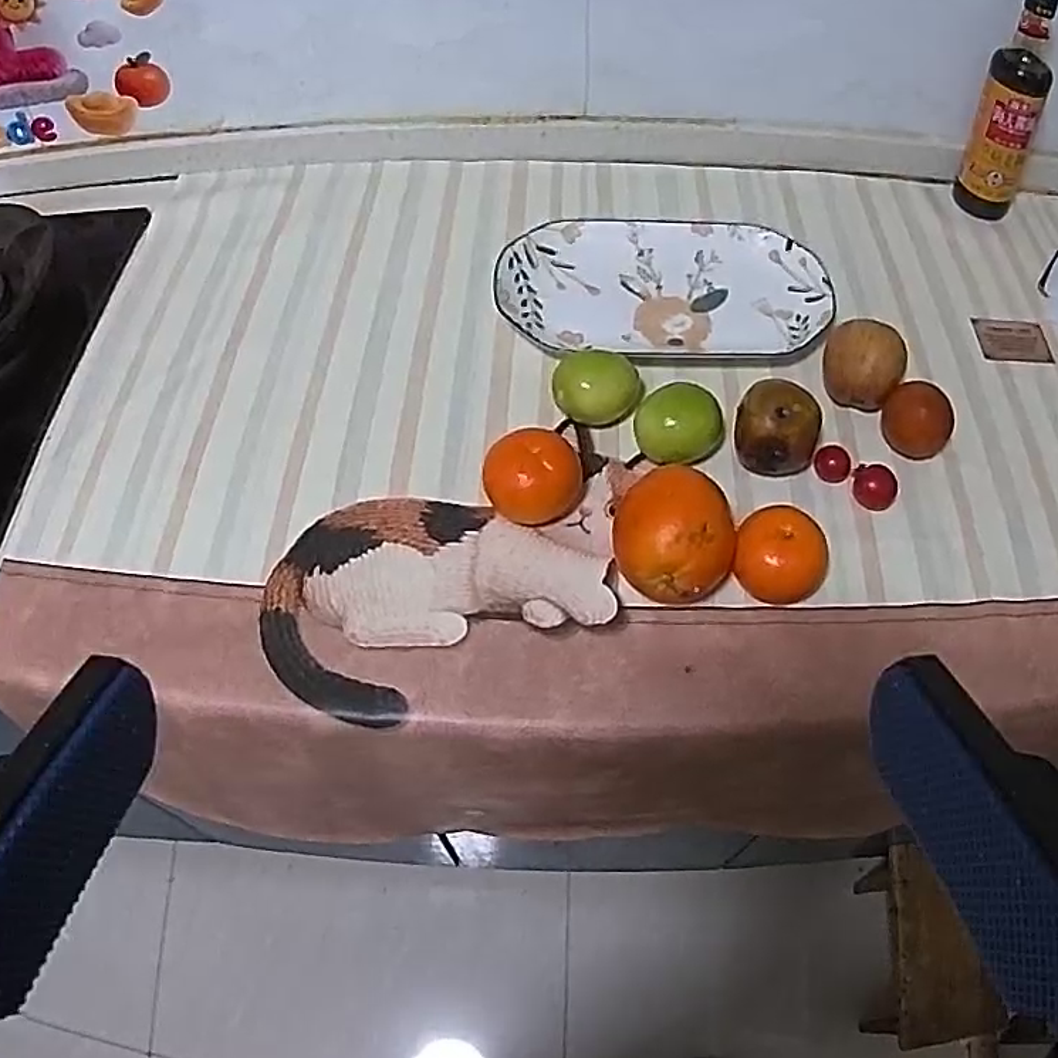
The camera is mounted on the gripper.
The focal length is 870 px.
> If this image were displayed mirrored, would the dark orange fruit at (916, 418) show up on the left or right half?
left
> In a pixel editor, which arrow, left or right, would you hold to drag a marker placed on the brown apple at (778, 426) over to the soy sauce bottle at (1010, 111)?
right
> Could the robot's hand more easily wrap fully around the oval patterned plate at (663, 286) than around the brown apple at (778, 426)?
no
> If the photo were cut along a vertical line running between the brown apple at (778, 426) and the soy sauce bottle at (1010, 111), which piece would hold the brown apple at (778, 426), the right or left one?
left
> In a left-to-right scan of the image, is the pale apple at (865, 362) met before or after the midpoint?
after
